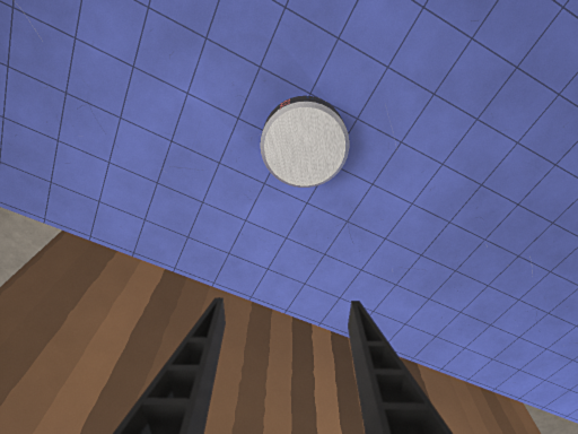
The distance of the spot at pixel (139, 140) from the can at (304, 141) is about 175 mm.
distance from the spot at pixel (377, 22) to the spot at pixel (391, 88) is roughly 59 mm
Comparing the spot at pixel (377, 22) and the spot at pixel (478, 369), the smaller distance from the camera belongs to the spot at pixel (377, 22).
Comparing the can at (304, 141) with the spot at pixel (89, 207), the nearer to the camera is the can at (304, 141).
